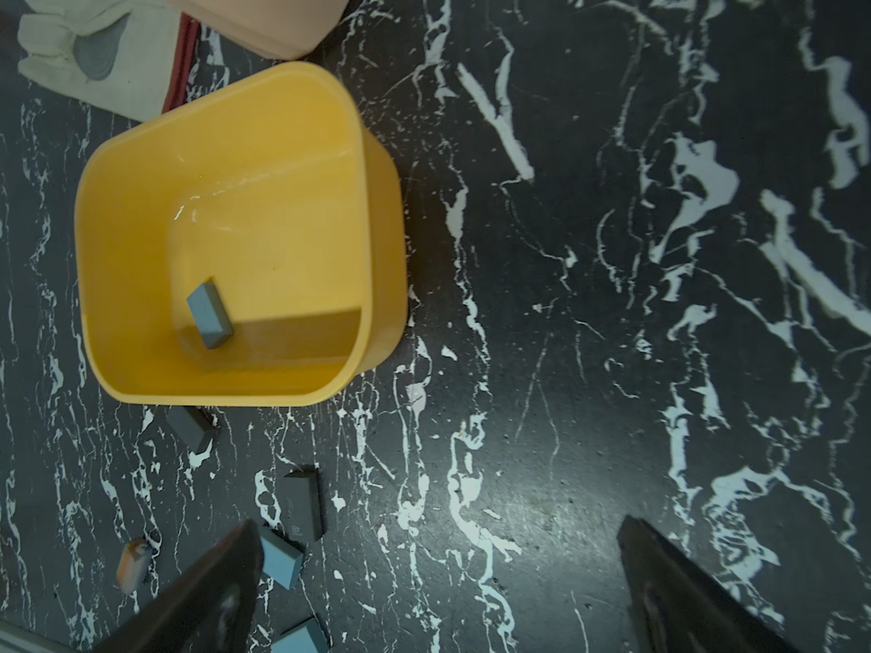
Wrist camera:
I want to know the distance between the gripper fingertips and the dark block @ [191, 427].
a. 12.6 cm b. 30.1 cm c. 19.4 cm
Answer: b. 30.1 cm
